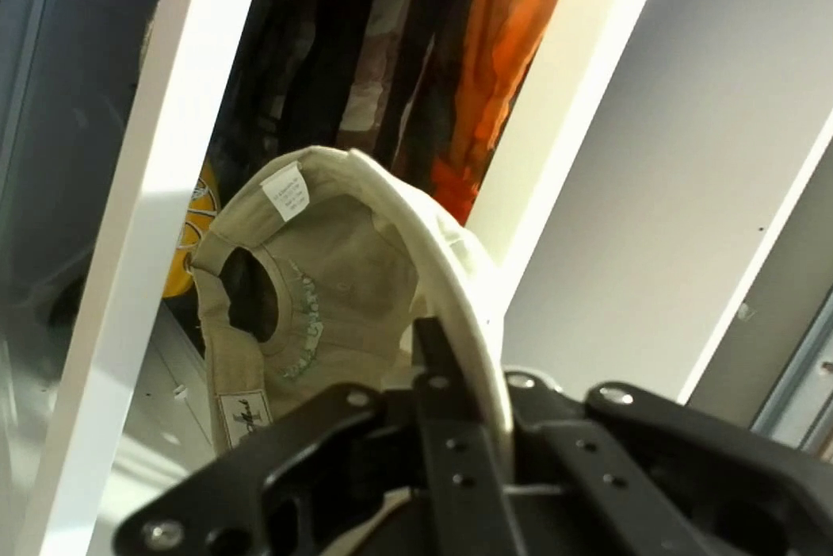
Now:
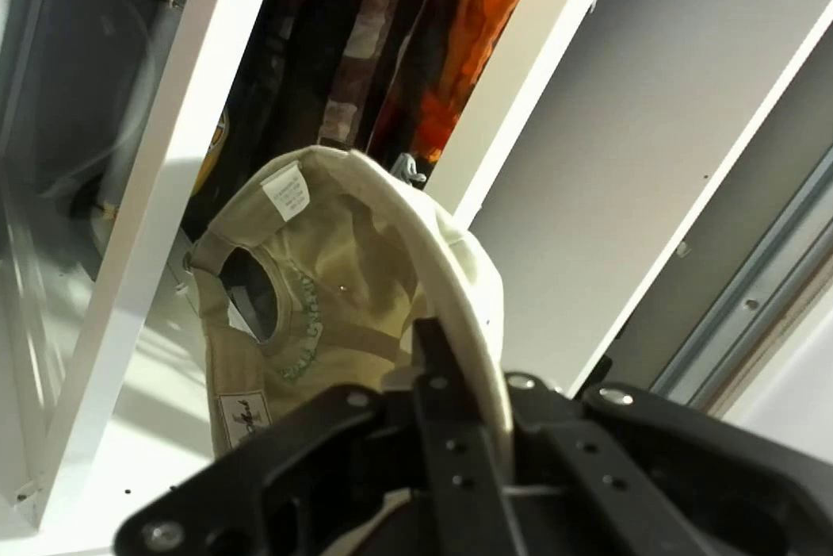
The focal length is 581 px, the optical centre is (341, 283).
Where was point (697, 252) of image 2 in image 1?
[759, 315]
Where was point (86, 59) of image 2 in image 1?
[64, 155]
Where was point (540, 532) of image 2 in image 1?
on the gripper
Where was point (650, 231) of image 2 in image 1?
[702, 294]
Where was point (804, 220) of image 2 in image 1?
out of view
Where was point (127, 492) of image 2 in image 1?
out of view
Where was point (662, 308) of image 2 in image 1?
[724, 379]
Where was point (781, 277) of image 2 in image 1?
out of view
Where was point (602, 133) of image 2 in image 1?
[630, 189]
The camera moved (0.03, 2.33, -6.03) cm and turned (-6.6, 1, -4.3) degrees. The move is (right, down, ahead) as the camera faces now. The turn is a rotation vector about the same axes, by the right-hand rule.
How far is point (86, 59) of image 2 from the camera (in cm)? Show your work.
Same point in image 1: (64, 155)
Lens distortion: small
With the camera's turn undone = (64, 155) rotated by (6.6, -1, 4.3) degrees = (55, 59)
Shift in x = 55 - 86 = -31 px
Pixels from centre = 55 - 341 = -286 px
Depth = (focal length * move right - pixels from centre * move ahead) / shift = (581 * 0.03 - (-286) * (-6.03)) / (-31) = (17.43 - 1724.58) / (-31) = -1707.15 / (-31) = 55.1 cm
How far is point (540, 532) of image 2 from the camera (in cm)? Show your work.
Same point in image 1: it moves with the camera, so can't triangulate
Depth by eye ~ 8.5 cm
